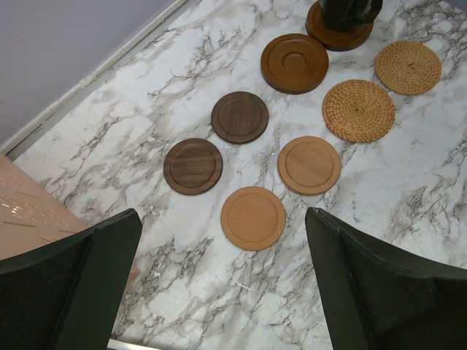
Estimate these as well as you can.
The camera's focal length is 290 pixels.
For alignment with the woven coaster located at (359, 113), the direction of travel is right.
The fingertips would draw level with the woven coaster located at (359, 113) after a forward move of 27 centimeters.
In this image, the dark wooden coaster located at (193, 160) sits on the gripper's left.
